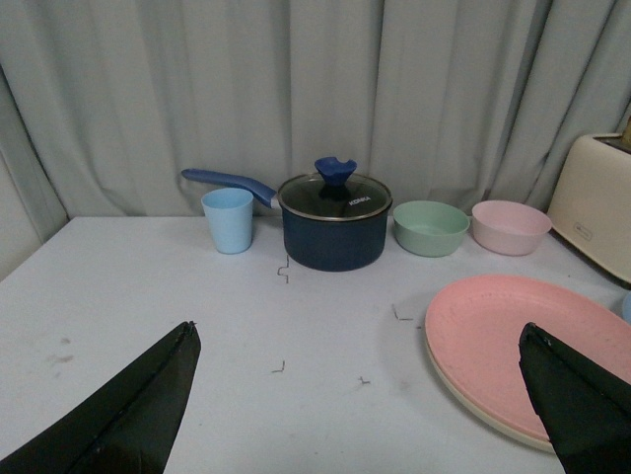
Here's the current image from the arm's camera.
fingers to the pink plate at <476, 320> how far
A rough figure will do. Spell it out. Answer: forty-one centimetres
